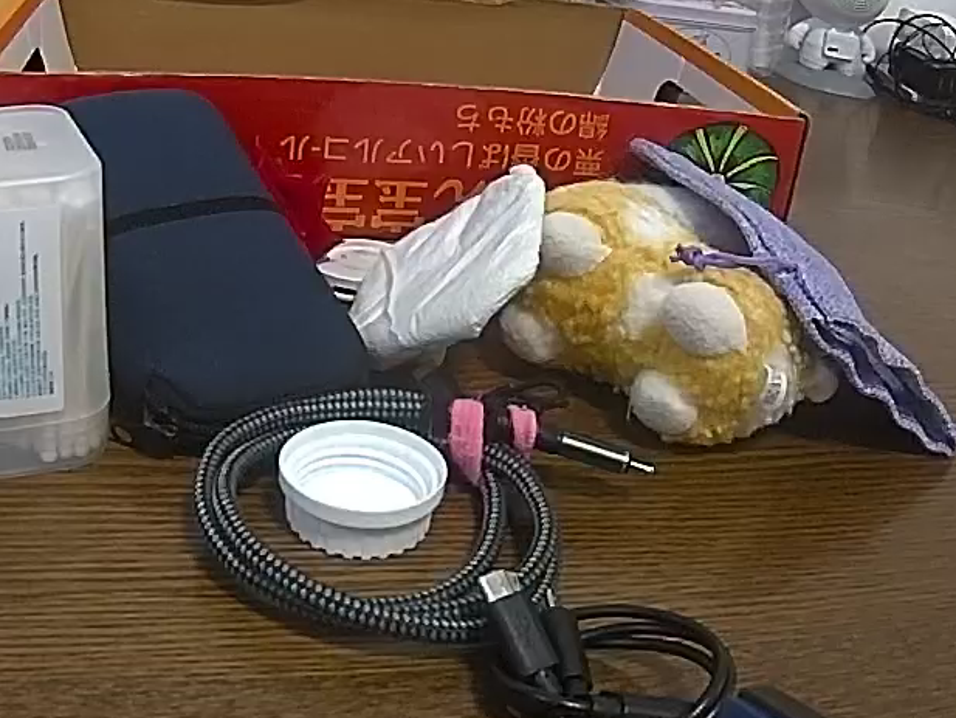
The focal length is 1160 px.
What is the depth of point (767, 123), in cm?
42.7
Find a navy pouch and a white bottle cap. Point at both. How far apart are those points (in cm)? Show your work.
Navy pouch: pixel (225, 324), depth ≈ 31.8 cm
White bottle cap: pixel (363, 486), depth ≈ 27.9 cm
Difference across the image ≈ 5.6 cm
Depth difference = 31.8 - 27.9 = 3.9 cm
Distance = √(difference across the image² + depth difference²) = √(5.6² + 3.9²) = 6.8 cm
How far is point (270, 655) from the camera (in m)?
0.25
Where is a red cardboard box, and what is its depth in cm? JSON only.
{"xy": [372, 107], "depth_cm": 40.9}
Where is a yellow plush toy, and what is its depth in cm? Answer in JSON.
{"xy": [708, 360], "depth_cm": 31.4}
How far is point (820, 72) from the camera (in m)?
0.86
